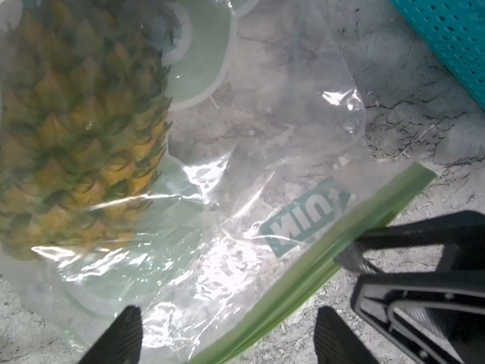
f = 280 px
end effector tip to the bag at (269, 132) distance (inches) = 7
